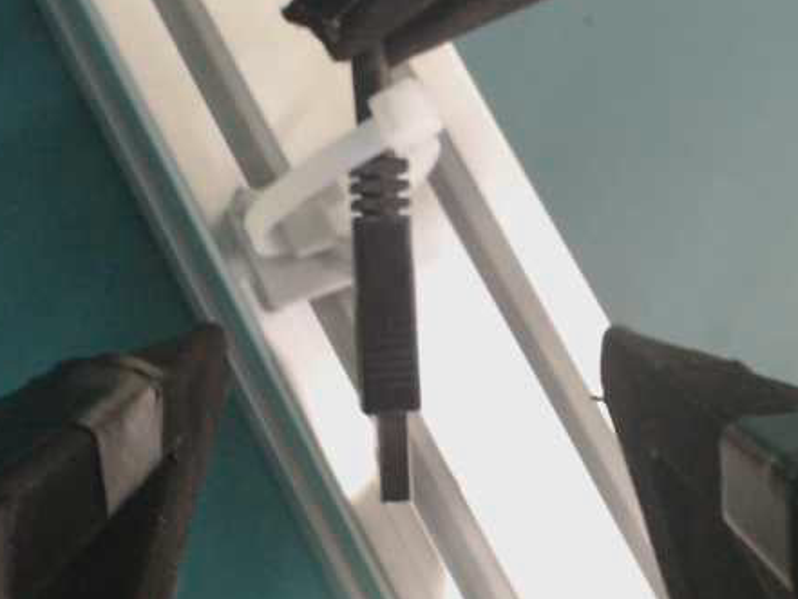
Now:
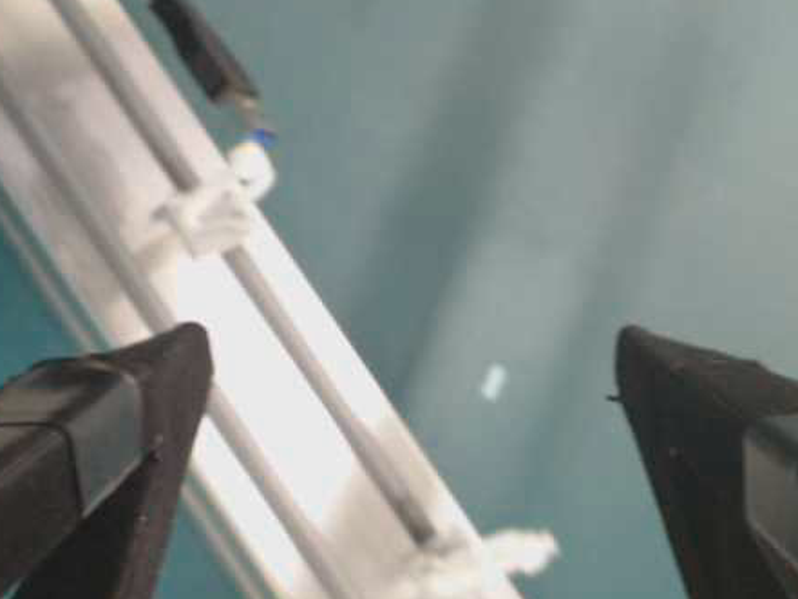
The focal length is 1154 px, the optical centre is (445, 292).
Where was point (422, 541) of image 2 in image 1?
out of view
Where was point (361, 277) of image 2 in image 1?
out of view
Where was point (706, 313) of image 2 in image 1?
out of view
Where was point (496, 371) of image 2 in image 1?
out of view
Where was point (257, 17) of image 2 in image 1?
[791, 317]
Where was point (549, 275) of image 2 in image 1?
out of view
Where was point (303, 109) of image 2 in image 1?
out of view
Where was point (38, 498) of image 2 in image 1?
on the gripper
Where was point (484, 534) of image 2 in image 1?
out of view
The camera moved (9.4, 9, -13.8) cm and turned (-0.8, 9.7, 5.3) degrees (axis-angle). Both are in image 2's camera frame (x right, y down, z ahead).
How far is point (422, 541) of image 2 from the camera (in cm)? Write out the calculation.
In image 1: out of view, so can't triangulate
Depth by eye ≈ 32.8 cm
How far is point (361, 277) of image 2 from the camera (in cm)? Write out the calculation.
In image 1: out of view, so can't triangulate
Depth by eye ≈ 37.6 cm
